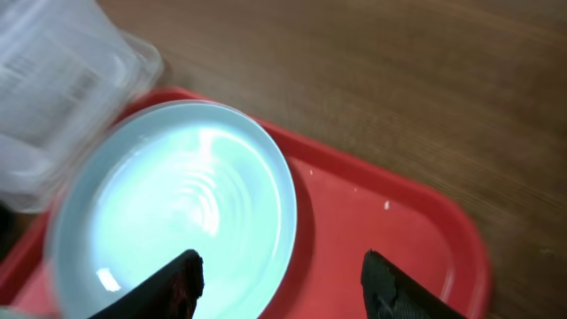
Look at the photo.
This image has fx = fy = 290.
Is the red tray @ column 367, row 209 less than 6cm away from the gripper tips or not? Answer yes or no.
No.
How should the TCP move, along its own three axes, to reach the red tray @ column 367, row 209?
6.1cm right / 4.6cm down / 9.8cm forward.
